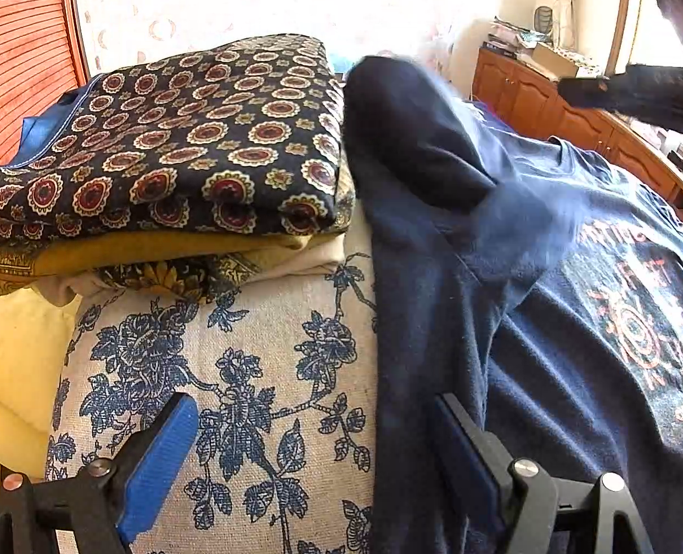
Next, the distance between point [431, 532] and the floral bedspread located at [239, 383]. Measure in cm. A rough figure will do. 9 cm
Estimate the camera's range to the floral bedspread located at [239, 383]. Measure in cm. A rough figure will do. 12 cm
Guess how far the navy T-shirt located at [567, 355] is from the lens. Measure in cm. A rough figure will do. 13 cm
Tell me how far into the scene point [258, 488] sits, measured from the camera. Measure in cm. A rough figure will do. 9 cm
